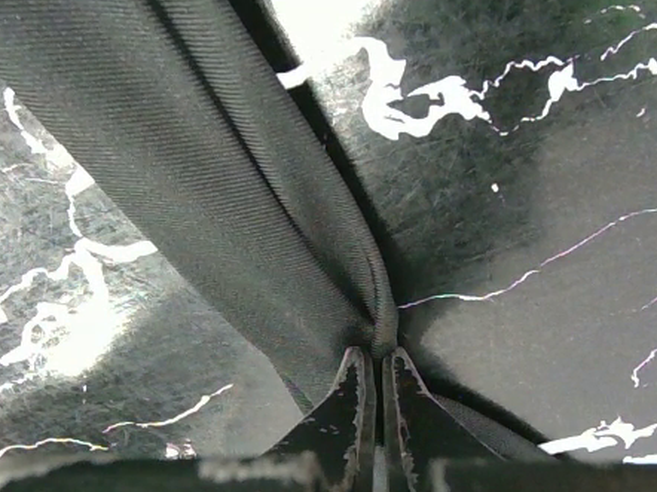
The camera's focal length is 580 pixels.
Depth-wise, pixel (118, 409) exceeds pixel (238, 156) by 6.2 cm.
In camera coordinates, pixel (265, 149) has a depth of 11.9 cm.
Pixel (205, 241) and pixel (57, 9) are 5.1 cm apart.
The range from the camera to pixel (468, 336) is 14.1 cm.
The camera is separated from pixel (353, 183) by 12.4 cm.
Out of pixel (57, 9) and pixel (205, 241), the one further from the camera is pixel (205, 241).
